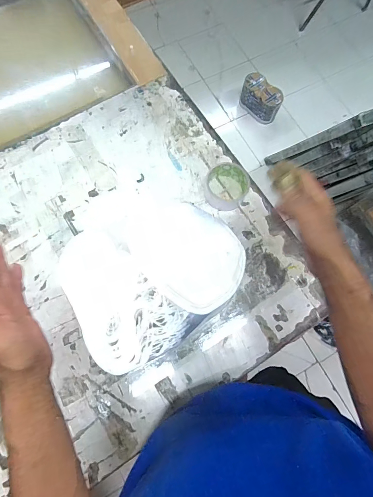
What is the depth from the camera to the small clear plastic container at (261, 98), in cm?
156.9
